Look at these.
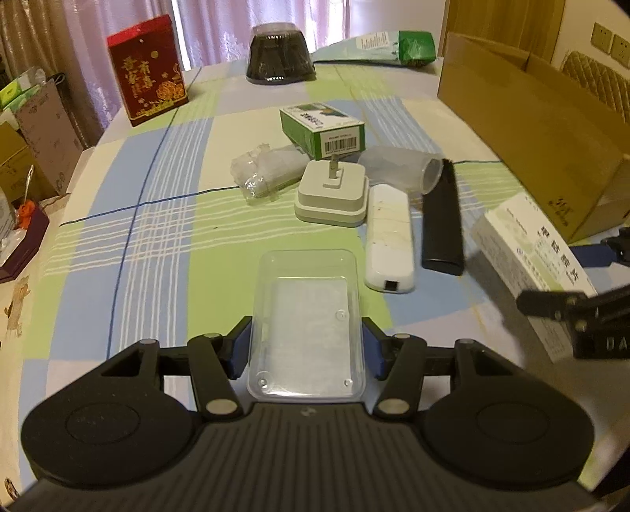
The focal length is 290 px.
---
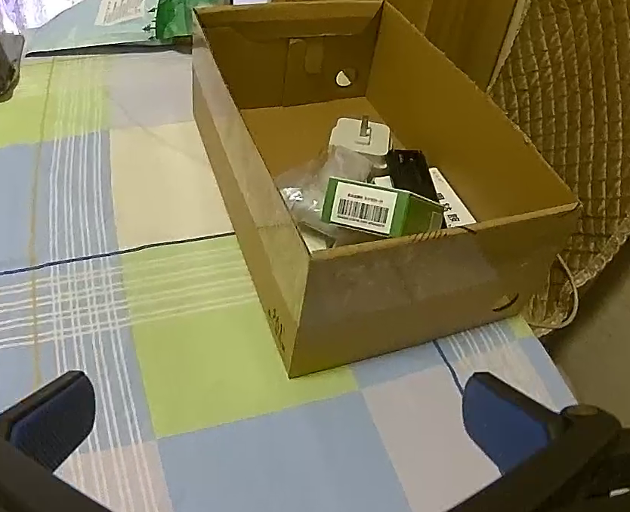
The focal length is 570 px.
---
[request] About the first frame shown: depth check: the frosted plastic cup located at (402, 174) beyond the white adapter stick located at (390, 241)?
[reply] Yes.
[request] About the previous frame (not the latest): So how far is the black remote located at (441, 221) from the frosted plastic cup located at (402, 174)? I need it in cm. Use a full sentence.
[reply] The straight-line distance between the black remote located at (441, 221) and the frosted plastic cup located at (402, 174) is 5.7 cm.
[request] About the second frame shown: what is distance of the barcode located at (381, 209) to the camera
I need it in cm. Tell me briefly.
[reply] The depth of the barcode located at (381, 209) is 34.7 cm.
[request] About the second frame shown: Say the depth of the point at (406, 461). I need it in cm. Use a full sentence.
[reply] The photo places the point at (406, 461) at a depth of 36.1 cm.
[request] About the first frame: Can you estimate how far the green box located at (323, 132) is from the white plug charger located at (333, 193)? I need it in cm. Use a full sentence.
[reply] Between the white plug charger located at (333, 193) and the green box located at (323, 132), the distance is 6.4 cm.
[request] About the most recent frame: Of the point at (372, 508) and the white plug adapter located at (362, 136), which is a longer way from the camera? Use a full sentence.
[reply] Depth comparison of the point at (372, 508) and the white plug adapter located at (362, 136): the farther is the white plug adapter located at (362, 136).
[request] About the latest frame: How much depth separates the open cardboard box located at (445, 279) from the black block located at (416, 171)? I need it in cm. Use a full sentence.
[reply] Along the depth axis, the black block located at (416, 171) lies beyond the open cardboard box located at (445, 279) by 14.8 cm.
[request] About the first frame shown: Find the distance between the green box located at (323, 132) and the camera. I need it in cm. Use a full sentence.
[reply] As far as I can tell, the green box located at (323, 132) is 25.4 cm from the camera.
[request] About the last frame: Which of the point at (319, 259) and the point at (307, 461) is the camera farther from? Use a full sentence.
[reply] Between the point at (307, 461) and the point at (319, 259), the one that lies farther from the camera is the point at (307, 461).
